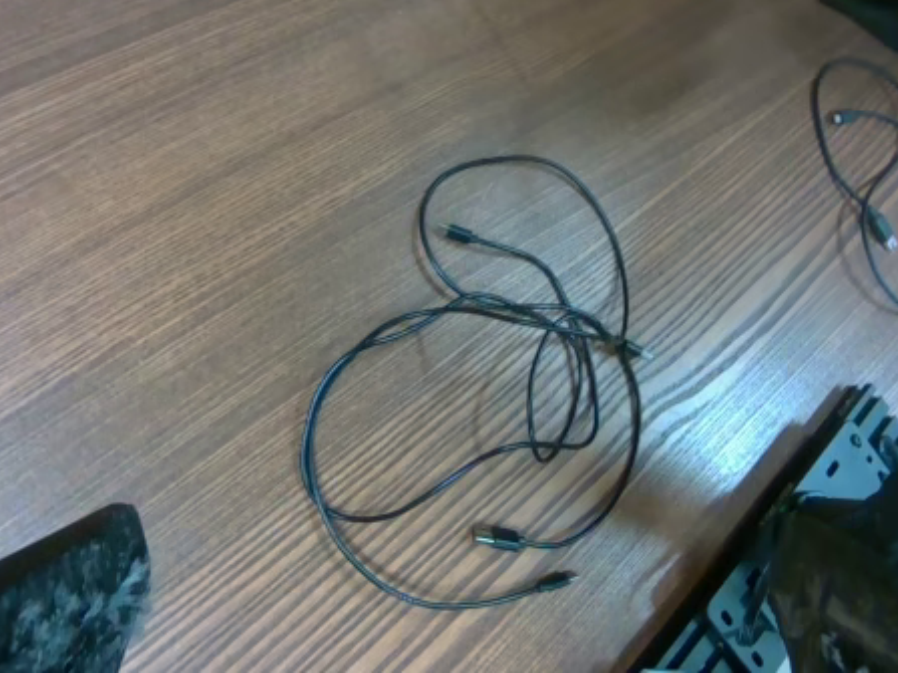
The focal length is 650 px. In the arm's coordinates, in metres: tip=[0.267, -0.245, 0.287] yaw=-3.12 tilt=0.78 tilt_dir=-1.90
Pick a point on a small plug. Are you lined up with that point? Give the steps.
Small plug: pixel (495, 535)
Where the gripper would land, going straight down: (294, 499)
Gap right in the image ≈ 0.124 m
Gap up in the image ≈ -0.022 m
Image right, in the arm's axes = (cos(yaw), sin(yaw)) = (cos(-3.12), sin(-3.12)) = (-1.000, -0.022)
Image up, in the arm's axes = (-sin(yaw), cos(yaw)) = (0.022, -1.000)
Move = gap right × image right + gap up × image up = 0.124 × (-1.000, -0.022) + (-0.022) × (0.022, -1.000) = (-0.124, 0.019) m
Target = tip + move = (0.267, -0.245) + (-0.124, 0.019) = (0.143, -0.226) m
Distance to move = √((-0.124)² + 0.019²) = 0.125 m
Lined up (within 0.02 m)? 0.125 ≥ 0.02, so no
